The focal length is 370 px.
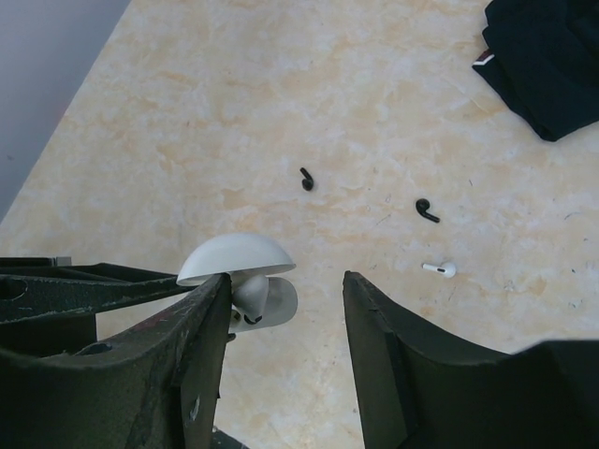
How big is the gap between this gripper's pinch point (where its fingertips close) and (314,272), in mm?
272

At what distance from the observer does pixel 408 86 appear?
0.450 metres

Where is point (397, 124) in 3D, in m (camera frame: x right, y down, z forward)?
(0.118, -0.124, 0.441)

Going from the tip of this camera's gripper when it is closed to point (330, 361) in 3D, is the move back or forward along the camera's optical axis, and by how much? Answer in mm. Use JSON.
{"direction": "forward", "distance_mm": 242}

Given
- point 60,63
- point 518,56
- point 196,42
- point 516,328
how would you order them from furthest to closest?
point 60,63
point 196,42
point 518,56
point 516,328

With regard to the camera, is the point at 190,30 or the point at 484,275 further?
the point at 190,30

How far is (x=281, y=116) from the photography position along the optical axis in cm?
47.7

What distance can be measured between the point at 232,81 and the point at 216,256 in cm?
42.9

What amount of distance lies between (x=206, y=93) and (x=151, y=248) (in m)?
0.227

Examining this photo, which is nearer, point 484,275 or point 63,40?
point 484,275

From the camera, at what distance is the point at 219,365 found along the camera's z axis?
4.79 inches

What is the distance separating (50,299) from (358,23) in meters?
0.495

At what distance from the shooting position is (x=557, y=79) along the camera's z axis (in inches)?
14.77

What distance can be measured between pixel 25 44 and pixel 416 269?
24.62 inches

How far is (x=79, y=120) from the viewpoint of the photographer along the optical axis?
1.807 feet

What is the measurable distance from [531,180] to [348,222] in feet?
0.662

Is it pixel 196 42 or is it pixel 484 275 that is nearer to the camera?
pixel 484 275

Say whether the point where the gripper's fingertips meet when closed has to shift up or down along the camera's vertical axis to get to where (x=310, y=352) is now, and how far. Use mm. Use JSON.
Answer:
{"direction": "down", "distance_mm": 115}

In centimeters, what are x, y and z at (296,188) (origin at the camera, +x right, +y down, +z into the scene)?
(-0.4, -4.8, 44.8)

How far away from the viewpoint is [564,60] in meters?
0.377

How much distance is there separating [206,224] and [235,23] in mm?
302

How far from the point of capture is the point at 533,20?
390 millimetres

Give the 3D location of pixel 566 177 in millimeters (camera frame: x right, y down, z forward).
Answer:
(285, -54, 387)

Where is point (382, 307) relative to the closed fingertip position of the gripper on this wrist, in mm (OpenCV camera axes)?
(27, 2, -46)

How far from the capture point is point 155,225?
0.477 meters

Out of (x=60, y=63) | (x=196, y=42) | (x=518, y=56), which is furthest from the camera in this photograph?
(x=60, y=63)

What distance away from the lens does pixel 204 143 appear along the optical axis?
0.492m
